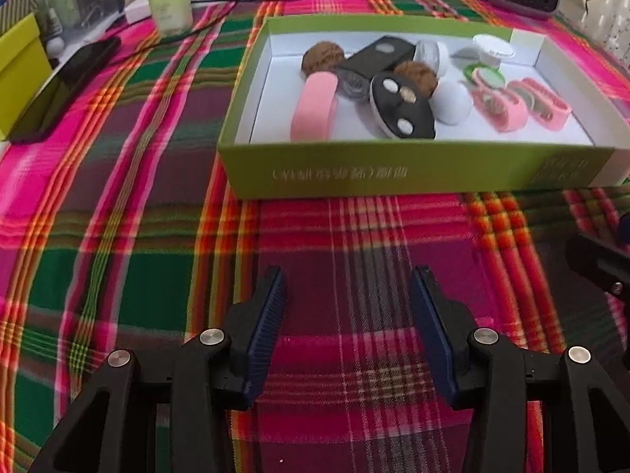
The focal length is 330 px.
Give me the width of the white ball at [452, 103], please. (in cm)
2.5
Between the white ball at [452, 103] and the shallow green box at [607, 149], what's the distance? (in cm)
9.6
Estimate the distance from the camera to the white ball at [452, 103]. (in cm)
17.7
